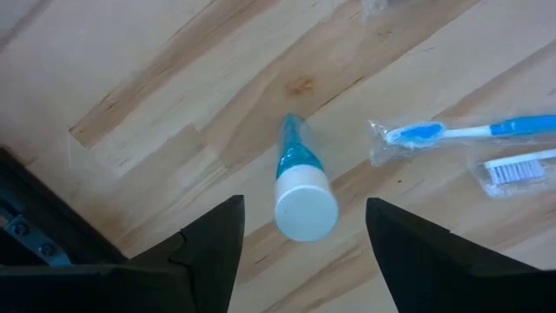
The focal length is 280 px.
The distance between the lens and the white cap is 97 millimetres.
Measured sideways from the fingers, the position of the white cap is 1 millimetre left.
